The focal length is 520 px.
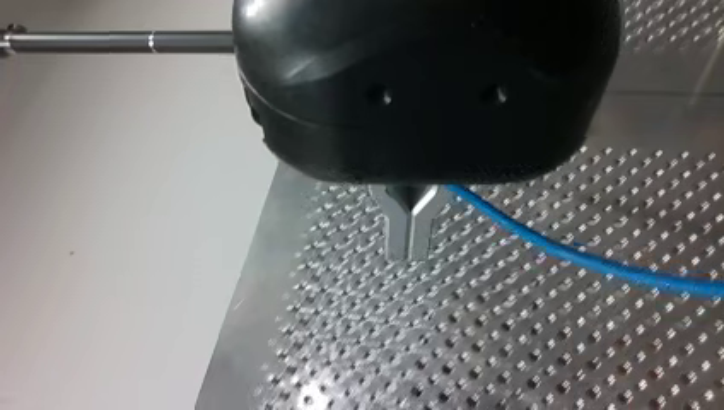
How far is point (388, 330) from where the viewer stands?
412mm

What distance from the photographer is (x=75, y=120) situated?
5.635ft

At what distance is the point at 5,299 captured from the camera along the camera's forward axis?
4.568 ft

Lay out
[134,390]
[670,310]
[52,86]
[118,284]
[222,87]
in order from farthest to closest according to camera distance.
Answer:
1. [52,86]
2. [222,87]
3. [118,284]
4. [134,390]
5. [670,310]

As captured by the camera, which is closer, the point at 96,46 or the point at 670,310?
the point at 670,310

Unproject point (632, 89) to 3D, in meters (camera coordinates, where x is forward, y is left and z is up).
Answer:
(0.481, -0.246, 0.117)

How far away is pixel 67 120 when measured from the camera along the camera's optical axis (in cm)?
172.7

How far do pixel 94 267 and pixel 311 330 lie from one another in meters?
1.196

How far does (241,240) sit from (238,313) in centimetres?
94.8

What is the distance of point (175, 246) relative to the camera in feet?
4.575

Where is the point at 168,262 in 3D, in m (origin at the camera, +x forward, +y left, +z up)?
(1.373, 0.522, -0.121)

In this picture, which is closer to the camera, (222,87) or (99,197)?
(99,197)

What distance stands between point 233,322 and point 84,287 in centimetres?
112.9

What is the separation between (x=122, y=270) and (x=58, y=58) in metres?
1.010

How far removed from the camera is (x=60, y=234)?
1.483 meters

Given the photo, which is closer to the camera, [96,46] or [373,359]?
[373,359]

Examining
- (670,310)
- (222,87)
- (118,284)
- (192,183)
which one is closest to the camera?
(670,310)

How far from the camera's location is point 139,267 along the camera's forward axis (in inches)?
54.32

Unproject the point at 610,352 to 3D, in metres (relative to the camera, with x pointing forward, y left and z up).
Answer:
(0.370, -0.173, -0.097)

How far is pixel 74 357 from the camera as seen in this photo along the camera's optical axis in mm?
1277

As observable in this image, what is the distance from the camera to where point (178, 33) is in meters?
0.702

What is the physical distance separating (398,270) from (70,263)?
1.294m

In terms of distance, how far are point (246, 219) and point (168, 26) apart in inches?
35.38
